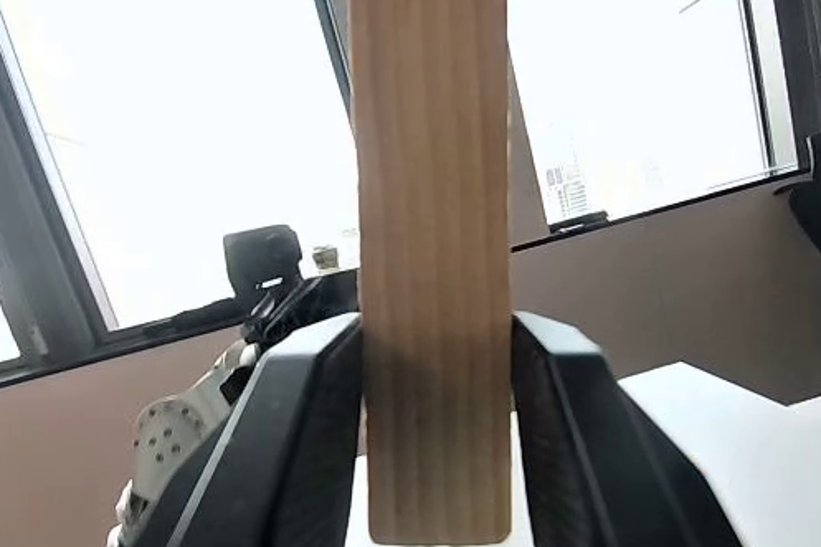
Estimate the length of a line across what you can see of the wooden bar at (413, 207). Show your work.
Actual size ≈ 2.8 cm
Endpoints: (358, 208), (507, 207)
Apparent size = √((507 − 358)² + (208 − 207)²) = 149 px
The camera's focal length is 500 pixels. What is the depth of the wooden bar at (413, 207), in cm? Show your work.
Distance = focal length × actual size / apparent size = 500 × 2.8 / 149 = 9.4 cm
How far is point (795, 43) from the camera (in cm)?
160.6
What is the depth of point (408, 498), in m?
0.102
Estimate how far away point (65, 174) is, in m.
1.439
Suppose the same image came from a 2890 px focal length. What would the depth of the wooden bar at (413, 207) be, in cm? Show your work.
Distance = focal length × actual size / apparent size = 2890 × 2.8 / 149 = 54.3 cm
